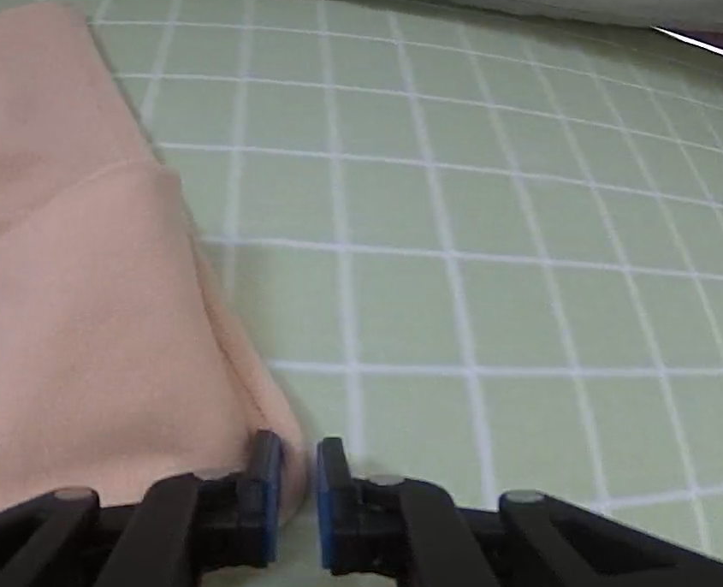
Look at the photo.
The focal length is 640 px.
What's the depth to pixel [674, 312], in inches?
9.4 in or so.

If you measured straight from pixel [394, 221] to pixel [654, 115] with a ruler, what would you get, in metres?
~0.193 m

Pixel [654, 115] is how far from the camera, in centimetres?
Pixel [654, 115] sits about 32.4 cm away.

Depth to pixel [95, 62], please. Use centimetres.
Looks like 25.3 cm.

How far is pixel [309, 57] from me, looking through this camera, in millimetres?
It's roughly 288 mm from the lens.

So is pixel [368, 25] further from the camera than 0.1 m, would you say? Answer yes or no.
yes

